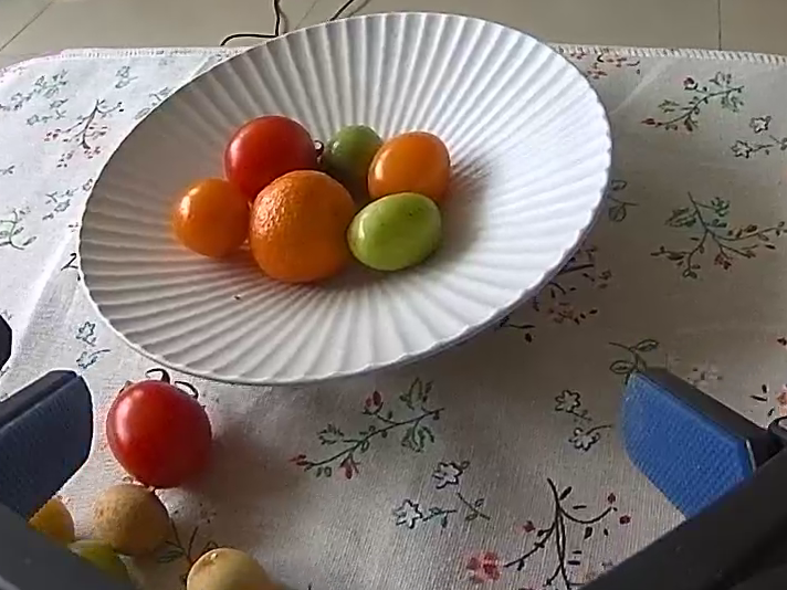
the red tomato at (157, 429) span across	1.4 inches
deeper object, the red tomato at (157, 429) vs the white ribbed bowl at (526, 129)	The white ribbed bowl
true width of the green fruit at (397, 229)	1.3 inches
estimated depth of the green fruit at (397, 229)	11.3 inches
